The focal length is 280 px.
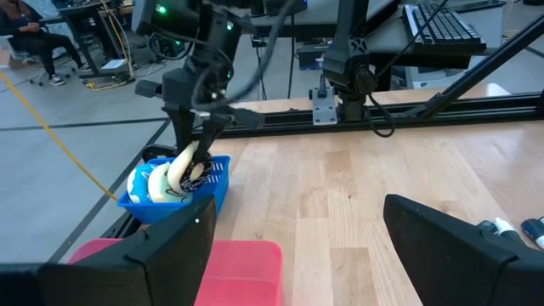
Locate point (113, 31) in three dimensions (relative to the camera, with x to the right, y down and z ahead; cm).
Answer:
(-223.5, -173.6, 379.5)

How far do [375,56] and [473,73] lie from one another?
1.084 feet

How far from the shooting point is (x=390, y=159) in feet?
1.599

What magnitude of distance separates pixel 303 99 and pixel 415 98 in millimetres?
266

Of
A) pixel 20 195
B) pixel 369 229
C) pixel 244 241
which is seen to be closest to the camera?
pixel 244 241

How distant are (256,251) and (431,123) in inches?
17.37

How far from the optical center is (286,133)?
1.958 feet

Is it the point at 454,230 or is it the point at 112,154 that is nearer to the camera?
the point at 454,230

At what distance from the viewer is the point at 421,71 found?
801mm

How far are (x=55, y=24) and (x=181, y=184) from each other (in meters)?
4.654

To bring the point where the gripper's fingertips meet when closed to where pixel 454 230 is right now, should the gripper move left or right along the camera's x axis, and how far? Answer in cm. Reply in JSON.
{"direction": "right", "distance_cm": 3.9}

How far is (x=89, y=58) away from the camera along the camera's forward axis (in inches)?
150.25

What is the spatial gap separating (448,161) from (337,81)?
241mm

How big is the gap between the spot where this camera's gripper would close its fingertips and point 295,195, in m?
0.344

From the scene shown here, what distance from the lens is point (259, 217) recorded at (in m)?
0.422

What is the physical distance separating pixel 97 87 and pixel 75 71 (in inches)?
25.71

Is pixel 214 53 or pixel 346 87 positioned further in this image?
pixel 346 87

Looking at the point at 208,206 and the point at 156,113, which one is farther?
the point at 156,113

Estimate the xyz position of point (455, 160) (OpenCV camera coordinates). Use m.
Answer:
(0.306, 0.006, 0.462)

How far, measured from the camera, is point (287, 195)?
17.83 inches

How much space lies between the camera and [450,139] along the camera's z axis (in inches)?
19.98

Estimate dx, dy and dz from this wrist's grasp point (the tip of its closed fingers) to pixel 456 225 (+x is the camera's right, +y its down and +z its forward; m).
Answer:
(0.041, 0.000, -0.032)

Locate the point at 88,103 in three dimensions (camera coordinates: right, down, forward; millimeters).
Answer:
(-2299, -663, 3387)

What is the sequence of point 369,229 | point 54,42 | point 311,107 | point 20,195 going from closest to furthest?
point 369,229 < point 311,107 < point 20,195 < point 54,42

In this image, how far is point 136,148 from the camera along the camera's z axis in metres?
2.341

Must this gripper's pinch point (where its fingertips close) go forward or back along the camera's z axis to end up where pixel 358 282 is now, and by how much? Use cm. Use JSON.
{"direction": "forward", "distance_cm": 21.0}

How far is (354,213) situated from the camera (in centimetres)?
40.3
